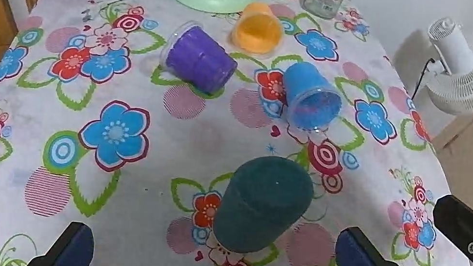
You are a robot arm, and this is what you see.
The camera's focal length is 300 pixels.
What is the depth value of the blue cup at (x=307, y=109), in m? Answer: 0.397 metres
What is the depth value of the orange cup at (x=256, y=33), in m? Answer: 0.452 metres
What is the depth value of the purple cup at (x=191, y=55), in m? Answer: 0.354 metres
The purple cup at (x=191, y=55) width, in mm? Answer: 90 millimetres
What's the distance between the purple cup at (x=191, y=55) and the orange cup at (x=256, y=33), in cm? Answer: 15.3 centimetres
